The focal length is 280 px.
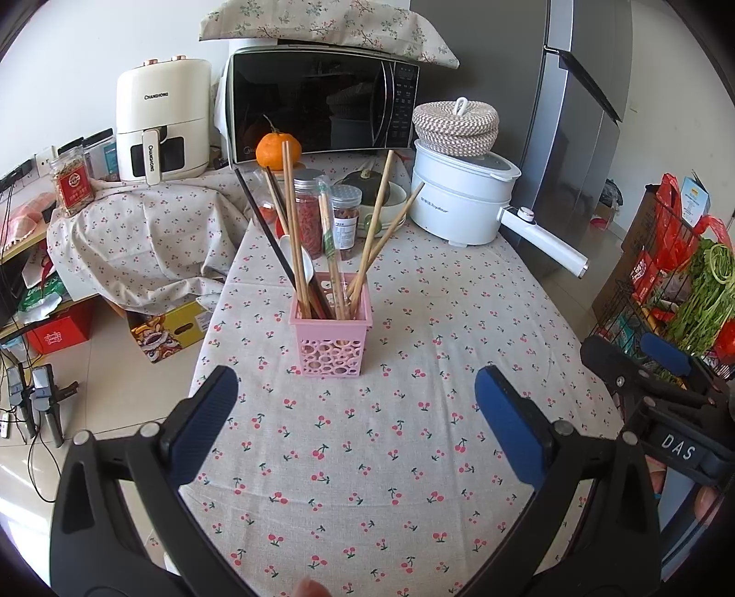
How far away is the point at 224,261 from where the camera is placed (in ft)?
2.016

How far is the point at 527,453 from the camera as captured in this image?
6.3cm

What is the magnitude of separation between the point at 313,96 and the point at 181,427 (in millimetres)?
624

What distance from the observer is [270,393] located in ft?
0.965

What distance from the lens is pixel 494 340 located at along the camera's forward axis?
0.378 meters

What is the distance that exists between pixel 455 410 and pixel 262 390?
0.734 feet

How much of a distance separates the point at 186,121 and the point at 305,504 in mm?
679

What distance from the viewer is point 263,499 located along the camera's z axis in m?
0.201

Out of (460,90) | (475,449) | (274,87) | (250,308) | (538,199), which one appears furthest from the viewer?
(460,90)

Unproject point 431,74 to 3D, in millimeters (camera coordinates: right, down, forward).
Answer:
(240, -677, 681)

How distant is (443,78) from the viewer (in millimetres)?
651

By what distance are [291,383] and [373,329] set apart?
13.3cm

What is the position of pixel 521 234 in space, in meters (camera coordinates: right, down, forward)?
(0.323, -0.106, 0.476)

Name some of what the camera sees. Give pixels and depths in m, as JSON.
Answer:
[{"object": "pink holder", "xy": [330, 338], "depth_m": 0.272}, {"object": "cherry-print tablecloth", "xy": [368, 450], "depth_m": 0.254}]

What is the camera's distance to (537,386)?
31.4cm

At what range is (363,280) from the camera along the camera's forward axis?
298 millimetres

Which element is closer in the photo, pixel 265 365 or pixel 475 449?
pixel 475 449

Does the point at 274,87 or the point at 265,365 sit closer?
the point at 265,365
